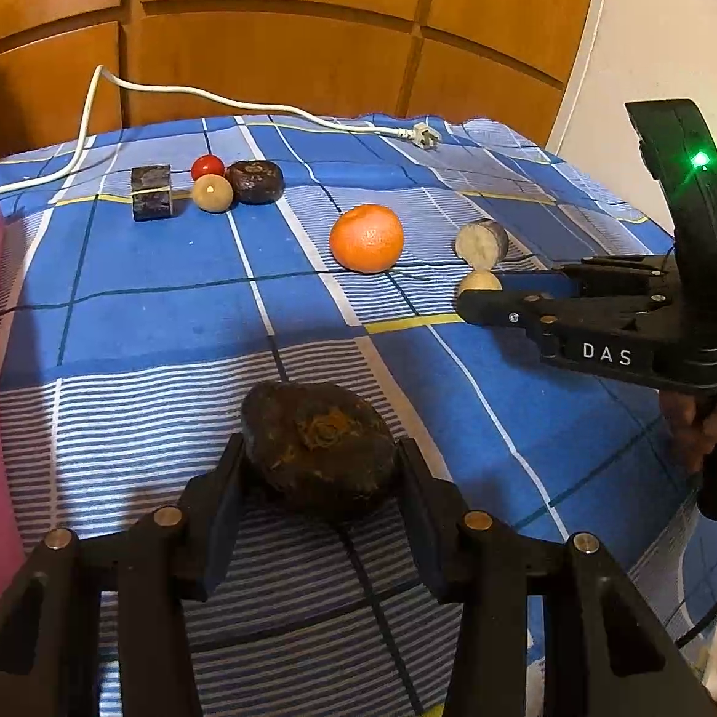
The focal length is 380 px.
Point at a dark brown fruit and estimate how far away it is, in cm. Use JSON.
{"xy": [322, 459], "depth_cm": 10.0}
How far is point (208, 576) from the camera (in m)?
0.068
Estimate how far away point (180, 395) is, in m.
0.136
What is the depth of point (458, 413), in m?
0.148
